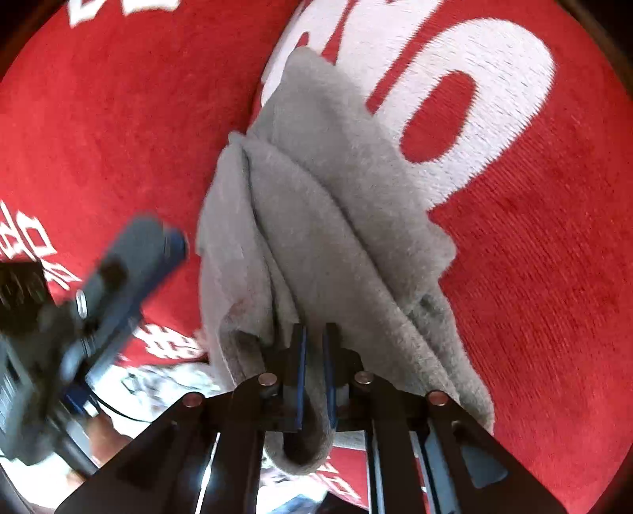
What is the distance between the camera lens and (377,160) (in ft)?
0.362

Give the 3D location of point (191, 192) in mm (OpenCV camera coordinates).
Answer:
(-156, -104, 287)

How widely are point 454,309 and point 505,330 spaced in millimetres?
27

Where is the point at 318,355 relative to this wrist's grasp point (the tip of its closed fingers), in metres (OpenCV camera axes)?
(0.004, 0.008, -0.004)

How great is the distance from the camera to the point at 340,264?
118 millimetres

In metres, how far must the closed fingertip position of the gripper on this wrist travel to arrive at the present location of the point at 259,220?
0.087

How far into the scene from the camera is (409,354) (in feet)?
0.302

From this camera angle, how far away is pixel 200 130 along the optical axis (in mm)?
219

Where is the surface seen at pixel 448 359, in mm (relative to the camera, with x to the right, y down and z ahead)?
(61, 38, 90)

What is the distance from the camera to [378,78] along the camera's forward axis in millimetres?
99

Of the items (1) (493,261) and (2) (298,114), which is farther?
(2) (298,114)

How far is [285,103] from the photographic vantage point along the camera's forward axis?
0.156 m

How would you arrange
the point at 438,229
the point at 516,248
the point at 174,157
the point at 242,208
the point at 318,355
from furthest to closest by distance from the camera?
the point at 174,157 → the point at 242,208 → the point at 318,355 → the point at 438,229 → the point at 516,248

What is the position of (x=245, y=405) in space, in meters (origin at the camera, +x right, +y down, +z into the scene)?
(-0.021, 0.043, 0.069)

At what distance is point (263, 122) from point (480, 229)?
18.3 centimetres

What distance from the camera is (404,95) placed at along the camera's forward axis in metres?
0.091

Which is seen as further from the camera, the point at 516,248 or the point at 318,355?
the point at 318,355

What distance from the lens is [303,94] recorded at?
140 mm

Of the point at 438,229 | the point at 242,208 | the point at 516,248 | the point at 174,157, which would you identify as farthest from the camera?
the point at 174,157

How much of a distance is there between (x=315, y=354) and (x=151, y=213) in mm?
293

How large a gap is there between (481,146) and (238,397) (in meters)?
0.130

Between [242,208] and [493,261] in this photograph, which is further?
[242,208]

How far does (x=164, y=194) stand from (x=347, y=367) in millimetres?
300

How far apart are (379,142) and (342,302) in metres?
0.083

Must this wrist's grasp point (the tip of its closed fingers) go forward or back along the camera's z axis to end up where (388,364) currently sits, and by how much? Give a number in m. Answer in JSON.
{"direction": "back", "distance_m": 0.027}

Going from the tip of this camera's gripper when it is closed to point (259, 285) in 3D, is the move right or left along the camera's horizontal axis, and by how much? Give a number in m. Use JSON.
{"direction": "left", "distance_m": 0.031}

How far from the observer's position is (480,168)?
0.073 meters
